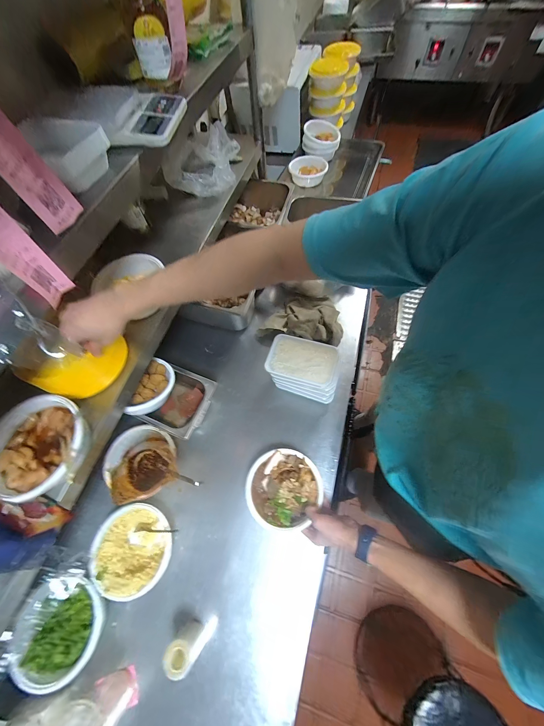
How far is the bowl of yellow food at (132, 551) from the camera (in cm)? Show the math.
Edge pixels: (129, 504), (129, 601)
Real size: about 22.0 cm
Apparent size = 601 - 504 = 97 px
Focal length: about 260 px
Distance = focal length * real size / apparent size = 260 * 22.0 / 97 = 59.0 cm
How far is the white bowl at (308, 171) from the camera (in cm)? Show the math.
Edge pixels: (287, 168), (328, 168)
Real size: about 17.8 cm
Apparent size = 328 - 287 = 41 px
Distance = focal length * real size / apparent size = 260 * 17.8 / 41 = 112.9 cm
